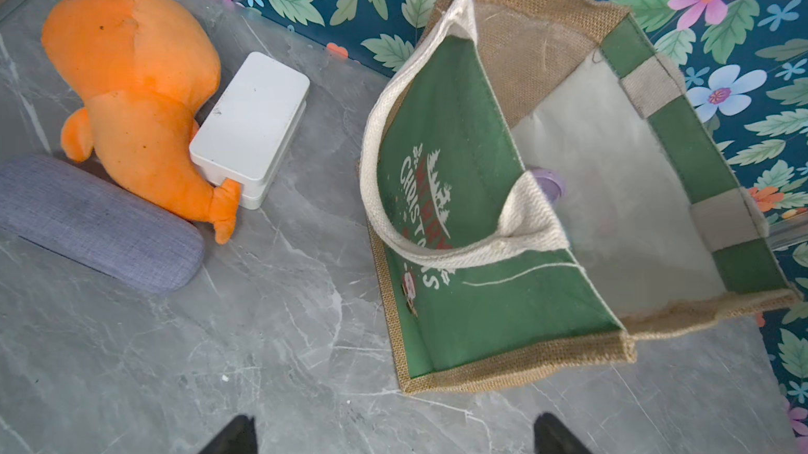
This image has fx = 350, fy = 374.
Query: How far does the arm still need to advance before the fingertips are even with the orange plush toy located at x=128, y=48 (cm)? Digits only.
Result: 25.1
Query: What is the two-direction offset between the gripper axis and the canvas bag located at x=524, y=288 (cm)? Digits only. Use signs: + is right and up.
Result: 6.8, -2.6
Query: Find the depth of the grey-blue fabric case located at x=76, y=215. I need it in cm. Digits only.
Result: 26.4
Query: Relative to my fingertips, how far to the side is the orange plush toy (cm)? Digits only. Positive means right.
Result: -22.0
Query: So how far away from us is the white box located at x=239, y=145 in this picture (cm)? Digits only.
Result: 32.0
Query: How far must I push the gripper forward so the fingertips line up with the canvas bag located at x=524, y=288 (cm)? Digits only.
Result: 9.8
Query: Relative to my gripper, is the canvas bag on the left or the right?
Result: right
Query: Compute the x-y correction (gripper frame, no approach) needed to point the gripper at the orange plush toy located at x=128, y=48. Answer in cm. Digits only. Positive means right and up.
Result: -22.0, 8.6
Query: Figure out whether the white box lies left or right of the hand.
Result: left
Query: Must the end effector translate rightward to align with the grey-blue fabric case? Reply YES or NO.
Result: NO
